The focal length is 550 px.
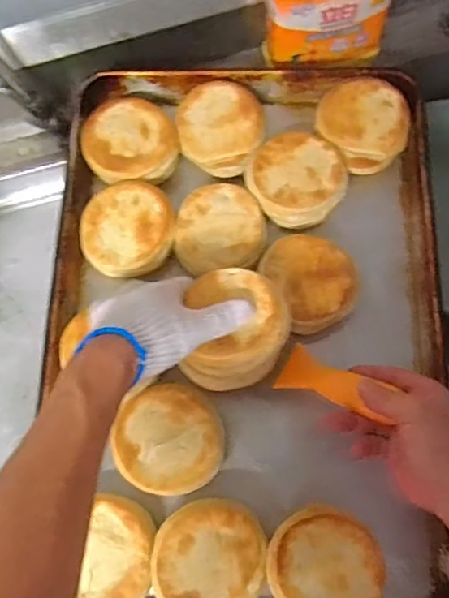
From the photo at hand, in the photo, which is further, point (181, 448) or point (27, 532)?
point (181, 448)

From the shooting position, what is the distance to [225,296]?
0.521 meters

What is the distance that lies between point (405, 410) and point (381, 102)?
0.373 meters

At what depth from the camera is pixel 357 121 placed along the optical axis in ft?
2.048

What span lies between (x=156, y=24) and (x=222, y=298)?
1.351ft

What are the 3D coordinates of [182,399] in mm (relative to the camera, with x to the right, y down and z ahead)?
(-42, 102, 551)

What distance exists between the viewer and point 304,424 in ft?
1.956

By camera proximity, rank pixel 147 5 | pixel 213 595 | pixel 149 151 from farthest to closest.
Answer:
pixel 147 5, pixel 149 151, pixel 213 595

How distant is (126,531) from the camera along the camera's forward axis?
20.48 inches

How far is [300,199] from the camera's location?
60.0 cm

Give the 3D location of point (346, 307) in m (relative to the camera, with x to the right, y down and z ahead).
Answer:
(0.128, 0.010, 0.571)

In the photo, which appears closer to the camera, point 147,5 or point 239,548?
point 239,548

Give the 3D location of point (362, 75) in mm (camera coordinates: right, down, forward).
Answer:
(163, -264, 645)

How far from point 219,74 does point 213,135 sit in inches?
2.92

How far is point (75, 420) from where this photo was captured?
0.363 m

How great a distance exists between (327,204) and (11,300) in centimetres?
39.7

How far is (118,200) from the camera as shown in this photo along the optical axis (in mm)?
619

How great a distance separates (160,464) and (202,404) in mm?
71

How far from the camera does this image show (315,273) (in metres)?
0.574

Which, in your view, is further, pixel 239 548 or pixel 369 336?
pixel 369 336

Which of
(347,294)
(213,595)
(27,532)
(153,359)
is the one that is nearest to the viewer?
(27,532)

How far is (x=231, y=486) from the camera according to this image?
0.557 meters

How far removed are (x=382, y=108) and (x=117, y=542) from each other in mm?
545
